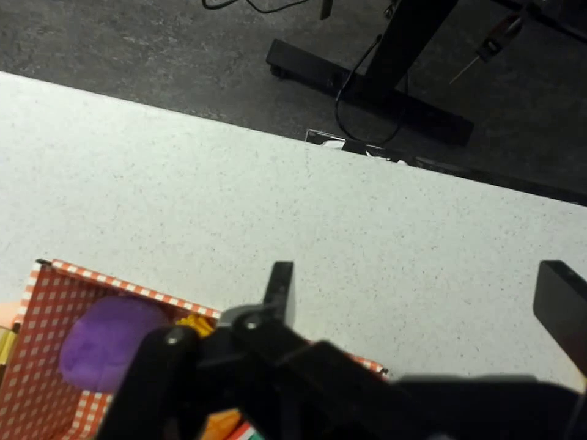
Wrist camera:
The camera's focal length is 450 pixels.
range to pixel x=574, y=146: 1.31 m
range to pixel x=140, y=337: 0.36 m
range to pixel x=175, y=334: 0.11 m
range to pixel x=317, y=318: 0.43 m
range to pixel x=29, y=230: 0.44 m
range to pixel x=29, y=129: 0.44 m
